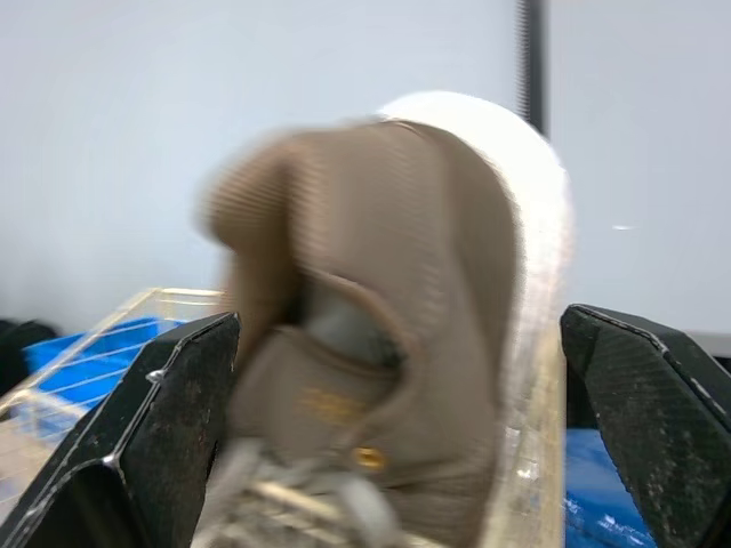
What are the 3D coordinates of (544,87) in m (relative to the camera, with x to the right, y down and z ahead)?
(0.240, -0.253, 0.588)

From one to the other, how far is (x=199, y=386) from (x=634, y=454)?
0.077 metres

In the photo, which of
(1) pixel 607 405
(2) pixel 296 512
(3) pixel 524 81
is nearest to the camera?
(1) pixel 607 405

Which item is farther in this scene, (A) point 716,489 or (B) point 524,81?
(B) point 524,81

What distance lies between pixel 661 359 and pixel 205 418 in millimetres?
78

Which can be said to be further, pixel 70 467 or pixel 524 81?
pixel 524 81

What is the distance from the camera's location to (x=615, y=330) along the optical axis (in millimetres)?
83

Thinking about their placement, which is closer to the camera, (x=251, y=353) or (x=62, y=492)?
(x=62, y=492)

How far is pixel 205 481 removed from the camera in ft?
0.263

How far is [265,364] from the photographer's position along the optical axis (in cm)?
12.5

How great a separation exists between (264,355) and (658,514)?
0.094m

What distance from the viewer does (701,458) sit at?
61 millimetres

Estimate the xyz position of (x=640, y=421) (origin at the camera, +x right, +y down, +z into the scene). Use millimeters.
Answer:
(47, 25, 75)

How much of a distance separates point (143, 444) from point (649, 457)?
3.11 inches

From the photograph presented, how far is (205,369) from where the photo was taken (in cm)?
8.1

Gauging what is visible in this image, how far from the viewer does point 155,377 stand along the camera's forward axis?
0.068 m

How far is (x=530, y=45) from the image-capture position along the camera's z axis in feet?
1.921

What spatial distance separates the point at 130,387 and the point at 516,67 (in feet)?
2.138

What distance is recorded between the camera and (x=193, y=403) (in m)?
0.076

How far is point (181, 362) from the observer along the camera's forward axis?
73 mm

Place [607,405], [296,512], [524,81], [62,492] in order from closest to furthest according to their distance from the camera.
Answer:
[62,492]
[607,405]
[296,512]
[524,81]

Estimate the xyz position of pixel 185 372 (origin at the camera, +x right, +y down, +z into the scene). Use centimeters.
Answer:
(-3.0, 1.6, 7.4)

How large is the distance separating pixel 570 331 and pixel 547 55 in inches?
23.85
